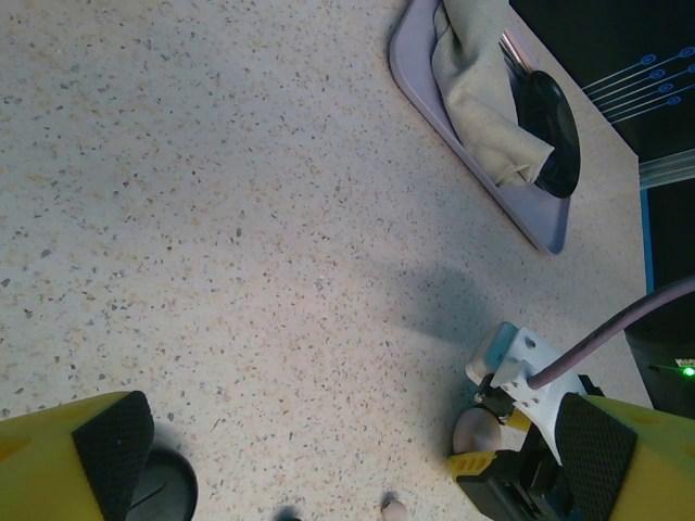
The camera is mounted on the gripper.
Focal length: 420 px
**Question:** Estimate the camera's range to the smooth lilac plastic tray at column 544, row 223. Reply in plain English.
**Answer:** The distance between the lens and the smooth lilac plastic tray at column 544, row 223 is 19.2 inches.

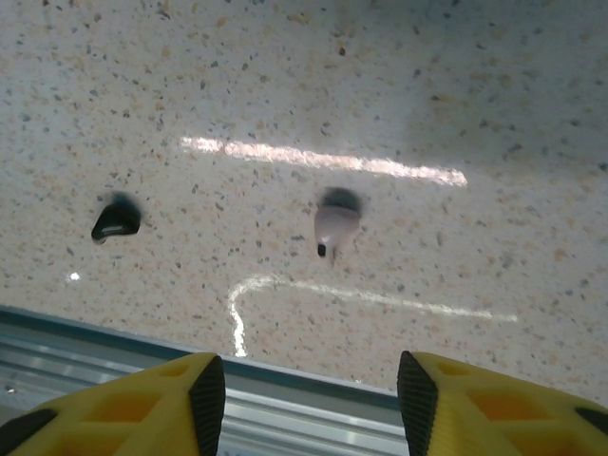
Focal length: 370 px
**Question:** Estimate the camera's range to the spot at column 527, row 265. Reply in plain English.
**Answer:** The distance between the lens and the spot at column 527, row 265 is 5.3 inches.

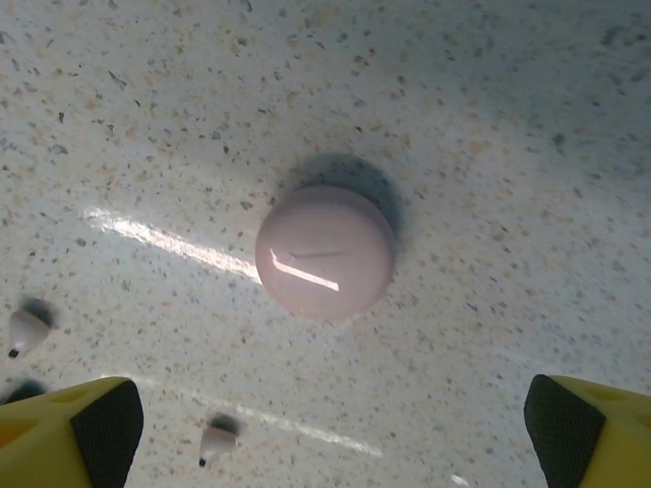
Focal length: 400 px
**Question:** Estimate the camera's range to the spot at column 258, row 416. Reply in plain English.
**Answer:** The distance between the lens and the spot at column 258, row 416 is 7.4 inches.

